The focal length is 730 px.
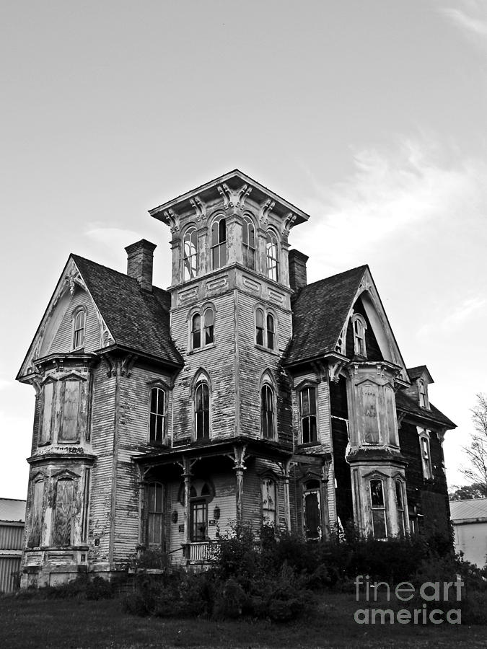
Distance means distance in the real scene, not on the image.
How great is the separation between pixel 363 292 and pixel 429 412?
8069mm

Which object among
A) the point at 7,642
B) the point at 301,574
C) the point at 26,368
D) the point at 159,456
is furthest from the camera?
the point at 26,368

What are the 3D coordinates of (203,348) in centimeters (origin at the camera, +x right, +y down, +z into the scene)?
(-152, 93, 2806)

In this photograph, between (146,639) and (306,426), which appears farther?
(306,426)

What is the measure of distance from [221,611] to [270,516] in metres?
10.8

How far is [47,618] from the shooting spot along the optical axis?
16656mm

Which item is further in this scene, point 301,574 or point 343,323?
point 343,323

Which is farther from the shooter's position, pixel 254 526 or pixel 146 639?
pixel 254 526

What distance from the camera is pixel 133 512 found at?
25391 mm

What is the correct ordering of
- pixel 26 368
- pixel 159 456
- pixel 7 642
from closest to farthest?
pixel 7 642
pixel 159 456
pixel 26 368

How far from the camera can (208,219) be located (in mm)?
30000

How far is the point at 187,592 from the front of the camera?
16.3m

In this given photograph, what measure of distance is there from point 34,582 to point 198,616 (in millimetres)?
10895

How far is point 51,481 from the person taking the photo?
25.5 m

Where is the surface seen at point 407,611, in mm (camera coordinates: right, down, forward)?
(3479, 6080, 15477)

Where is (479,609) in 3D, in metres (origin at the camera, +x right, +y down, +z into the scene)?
(4.90, 5.92, 15.20)

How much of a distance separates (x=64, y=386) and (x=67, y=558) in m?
6.02

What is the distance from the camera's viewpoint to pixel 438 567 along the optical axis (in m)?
15.3

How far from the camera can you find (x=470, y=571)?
1912 centimetres

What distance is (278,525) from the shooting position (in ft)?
82.0

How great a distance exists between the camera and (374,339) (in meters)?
31.1

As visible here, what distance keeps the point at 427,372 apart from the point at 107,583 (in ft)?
66.0

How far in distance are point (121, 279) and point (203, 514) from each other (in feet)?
34.3
